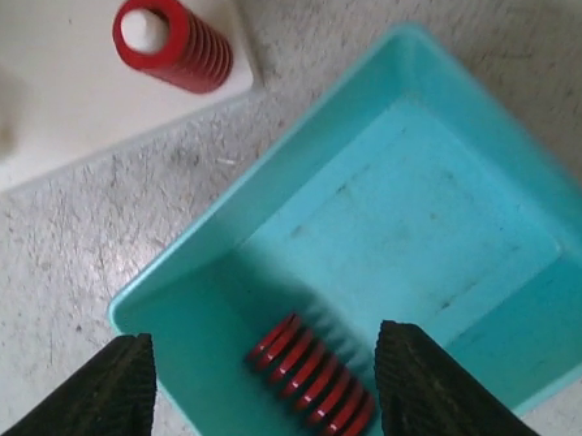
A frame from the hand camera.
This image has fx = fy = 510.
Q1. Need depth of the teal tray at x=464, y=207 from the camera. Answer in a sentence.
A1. It's roughly 21.4 cm from the lens.

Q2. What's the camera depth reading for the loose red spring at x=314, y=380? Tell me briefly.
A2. 20.8 cm from the camera.

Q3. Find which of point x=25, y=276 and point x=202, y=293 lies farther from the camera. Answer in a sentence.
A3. It would be point x=25, y=276.

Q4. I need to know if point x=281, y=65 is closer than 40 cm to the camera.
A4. Yes.

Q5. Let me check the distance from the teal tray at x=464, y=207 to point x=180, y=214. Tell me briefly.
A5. 12.9 cm

